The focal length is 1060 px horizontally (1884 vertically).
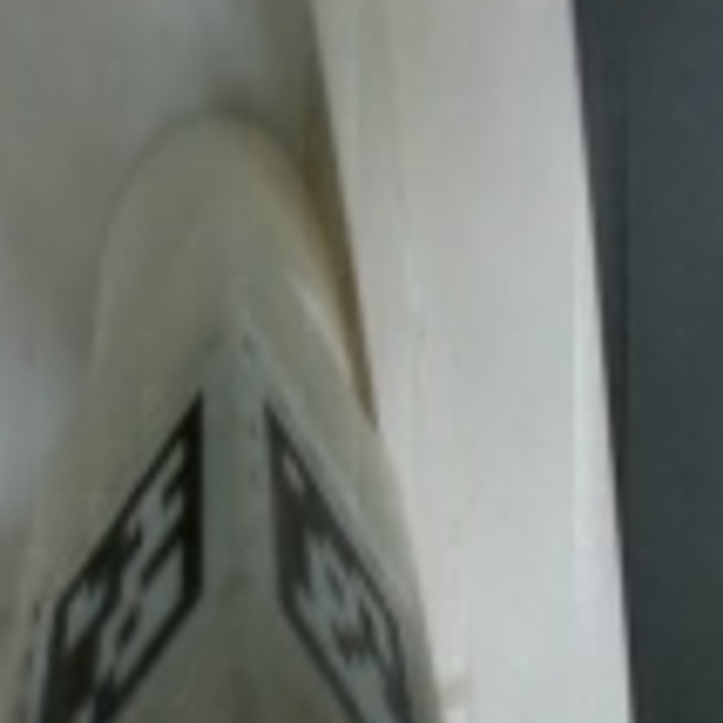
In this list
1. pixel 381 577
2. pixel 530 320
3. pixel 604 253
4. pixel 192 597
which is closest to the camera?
pixel 192 597

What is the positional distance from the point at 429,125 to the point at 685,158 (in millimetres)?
54

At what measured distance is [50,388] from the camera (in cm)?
15.1

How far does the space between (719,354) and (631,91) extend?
2.9 centimetres

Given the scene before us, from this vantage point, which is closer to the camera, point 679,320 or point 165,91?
point 165,91

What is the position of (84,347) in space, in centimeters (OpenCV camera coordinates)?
(-4.0, -0.1, 15.0)

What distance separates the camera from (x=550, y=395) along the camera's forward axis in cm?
13.2

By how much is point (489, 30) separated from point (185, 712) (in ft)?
0.204

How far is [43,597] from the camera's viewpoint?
0.335ft

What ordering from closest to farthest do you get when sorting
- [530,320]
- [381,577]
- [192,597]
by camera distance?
[192,597] → [381,577] → [530,320]

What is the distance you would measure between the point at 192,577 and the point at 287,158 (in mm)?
66

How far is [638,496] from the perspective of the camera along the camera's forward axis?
0.171m

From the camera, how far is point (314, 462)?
104 millimetres

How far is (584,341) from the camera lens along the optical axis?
5.14 inches

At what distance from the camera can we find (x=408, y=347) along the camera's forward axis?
0.419ft

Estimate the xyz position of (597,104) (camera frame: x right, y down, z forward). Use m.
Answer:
(0.033, -0.020, 0.154)

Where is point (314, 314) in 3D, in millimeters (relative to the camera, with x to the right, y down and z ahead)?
(-6, -3, 126)

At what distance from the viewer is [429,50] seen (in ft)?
0.391

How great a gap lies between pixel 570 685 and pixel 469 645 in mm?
14

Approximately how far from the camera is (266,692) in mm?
73

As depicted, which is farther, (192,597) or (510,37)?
(510,37)

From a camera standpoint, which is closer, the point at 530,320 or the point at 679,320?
the point at 530,320
